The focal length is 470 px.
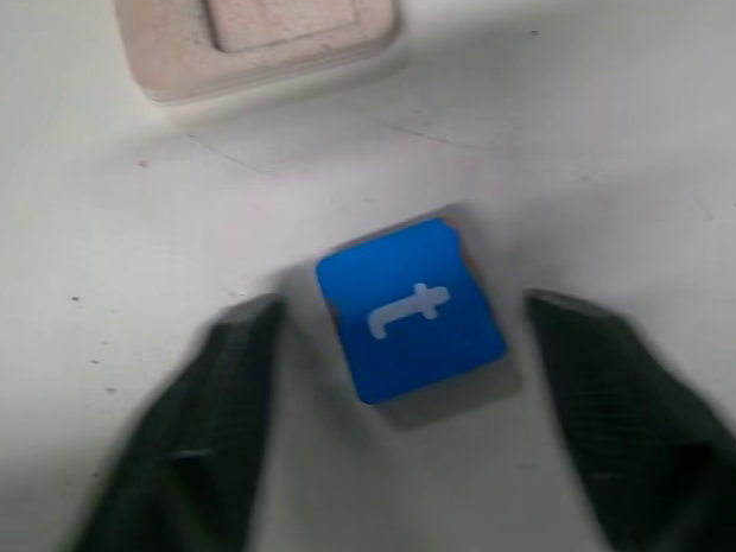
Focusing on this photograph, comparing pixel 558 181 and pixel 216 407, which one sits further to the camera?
pixel 558 181

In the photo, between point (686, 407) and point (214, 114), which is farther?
point (214, 114)

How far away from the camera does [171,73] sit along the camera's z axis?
0.10 m

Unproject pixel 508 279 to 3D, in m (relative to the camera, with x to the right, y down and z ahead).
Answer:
(0.034, 0.001, 0.113)

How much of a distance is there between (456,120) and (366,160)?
2.5cm

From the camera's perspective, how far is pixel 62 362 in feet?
0.35

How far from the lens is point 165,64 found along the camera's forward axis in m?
0.10

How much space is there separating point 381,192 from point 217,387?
0.07 metres

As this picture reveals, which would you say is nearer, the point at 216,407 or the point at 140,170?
the point at 216,407

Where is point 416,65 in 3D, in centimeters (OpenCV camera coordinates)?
(1.2, -5.3, 11.7)

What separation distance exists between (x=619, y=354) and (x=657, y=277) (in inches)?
2.14

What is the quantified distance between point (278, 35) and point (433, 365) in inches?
3.21

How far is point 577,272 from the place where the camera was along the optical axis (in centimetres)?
11.3

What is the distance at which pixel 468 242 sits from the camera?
0.11 meters

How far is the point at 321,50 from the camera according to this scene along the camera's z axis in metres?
0.11

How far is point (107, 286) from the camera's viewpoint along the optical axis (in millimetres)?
110

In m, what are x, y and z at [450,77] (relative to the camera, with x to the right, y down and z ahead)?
(0.021, -0.050, 0.118)

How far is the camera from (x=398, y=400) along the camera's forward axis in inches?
4.13

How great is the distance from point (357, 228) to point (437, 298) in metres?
0.03

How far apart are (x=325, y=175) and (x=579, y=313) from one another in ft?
0.21

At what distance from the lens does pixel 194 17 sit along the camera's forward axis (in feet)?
0.34
